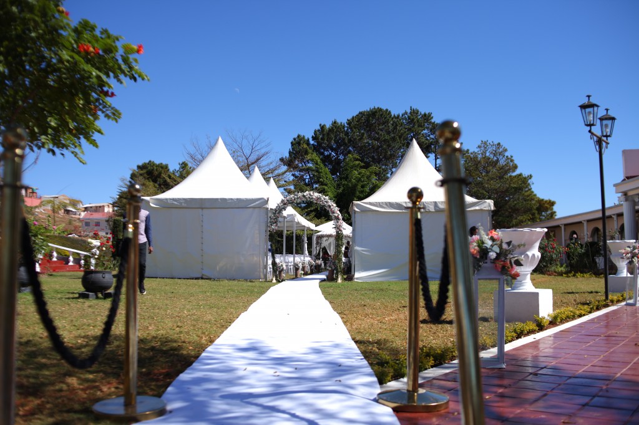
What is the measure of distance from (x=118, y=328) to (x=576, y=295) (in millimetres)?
10850

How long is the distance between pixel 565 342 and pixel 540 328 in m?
1.32

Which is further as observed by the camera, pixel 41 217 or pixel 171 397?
pixel 41 217

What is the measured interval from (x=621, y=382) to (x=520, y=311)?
3952mm

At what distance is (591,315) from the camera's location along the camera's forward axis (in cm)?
949

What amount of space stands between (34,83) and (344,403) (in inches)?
219

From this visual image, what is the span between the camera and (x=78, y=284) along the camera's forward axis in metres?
13.4

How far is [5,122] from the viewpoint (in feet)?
23.1

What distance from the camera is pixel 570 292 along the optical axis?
13891mm

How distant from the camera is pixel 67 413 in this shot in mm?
3574

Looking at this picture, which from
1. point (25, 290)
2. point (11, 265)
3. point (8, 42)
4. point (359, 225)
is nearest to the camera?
point (11, 265)

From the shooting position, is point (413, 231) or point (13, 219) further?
point (413, 231)

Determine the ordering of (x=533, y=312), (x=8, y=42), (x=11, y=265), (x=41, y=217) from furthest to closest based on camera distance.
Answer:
(x=41, y=217)
(x=533, y=312)
(x=8, y=42)
(x=11, y=265)

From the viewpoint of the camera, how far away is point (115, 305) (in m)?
3.79

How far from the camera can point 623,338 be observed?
6.96 meters

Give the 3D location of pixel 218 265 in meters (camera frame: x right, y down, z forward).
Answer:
(-3.50, 1.84, 18.33)

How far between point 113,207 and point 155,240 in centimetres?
2054

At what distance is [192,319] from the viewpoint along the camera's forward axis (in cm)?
788

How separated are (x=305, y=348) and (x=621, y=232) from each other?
27920 millimetres

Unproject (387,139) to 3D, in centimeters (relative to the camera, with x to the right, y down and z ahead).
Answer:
(655, -703, 5094)

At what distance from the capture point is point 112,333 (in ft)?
21.5

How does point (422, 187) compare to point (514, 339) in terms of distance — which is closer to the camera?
point (514, 339)

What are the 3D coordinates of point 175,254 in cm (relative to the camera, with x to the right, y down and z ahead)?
(-501, 147, 1848)
